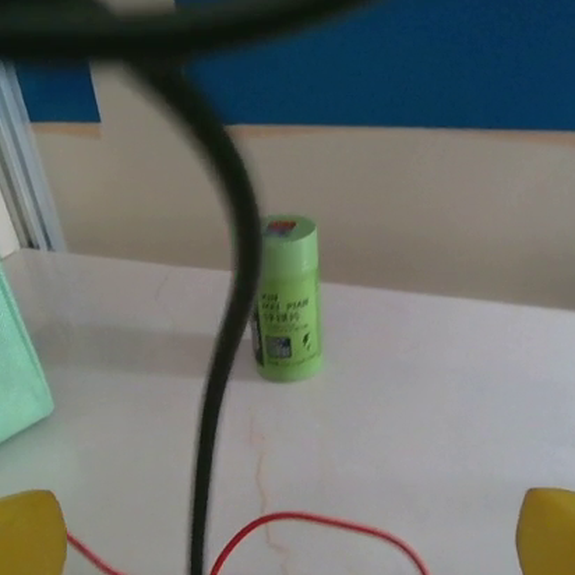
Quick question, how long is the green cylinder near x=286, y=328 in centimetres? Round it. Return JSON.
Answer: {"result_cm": 11}
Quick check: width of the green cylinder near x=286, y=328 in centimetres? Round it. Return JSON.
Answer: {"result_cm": 4}
